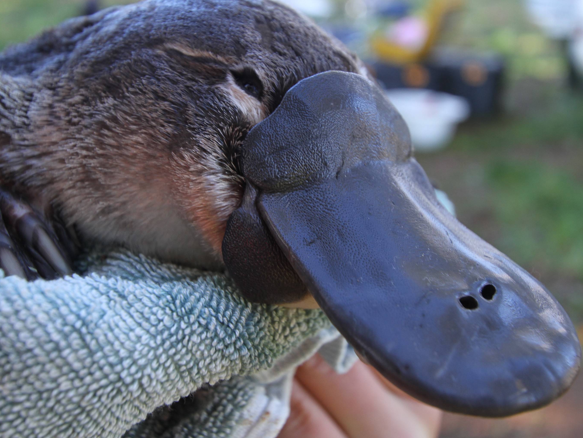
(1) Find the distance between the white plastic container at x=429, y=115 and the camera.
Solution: 2.87 meters
